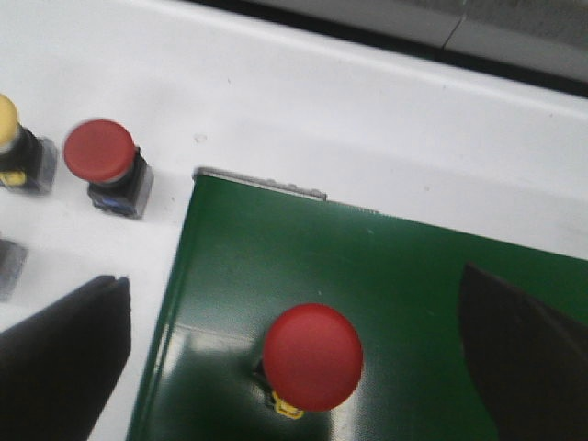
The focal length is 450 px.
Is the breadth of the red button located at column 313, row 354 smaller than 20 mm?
no
